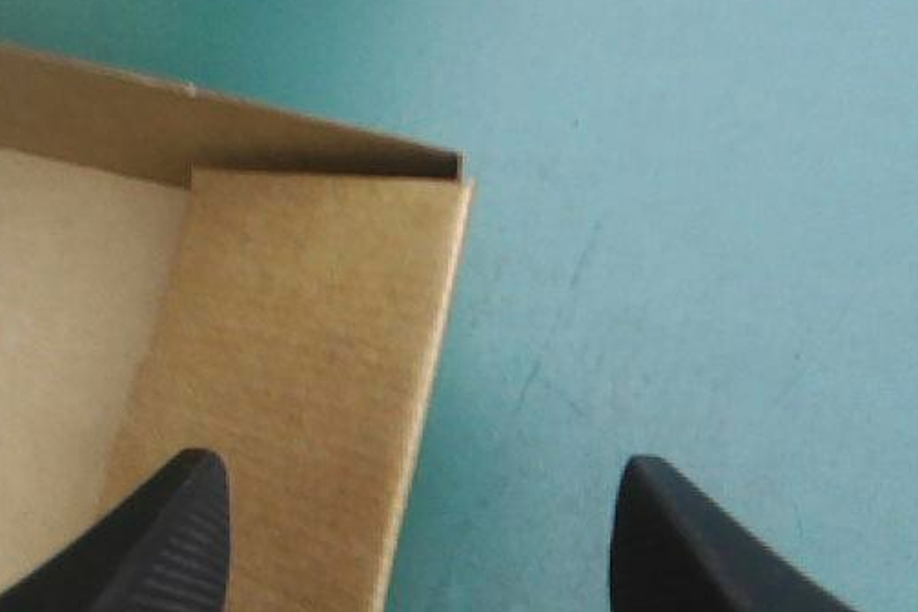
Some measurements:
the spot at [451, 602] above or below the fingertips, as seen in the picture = below
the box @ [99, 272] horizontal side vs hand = left
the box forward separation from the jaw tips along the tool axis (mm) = 172
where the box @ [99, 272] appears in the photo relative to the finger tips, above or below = above
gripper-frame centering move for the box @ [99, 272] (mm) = left: 103, down: 28
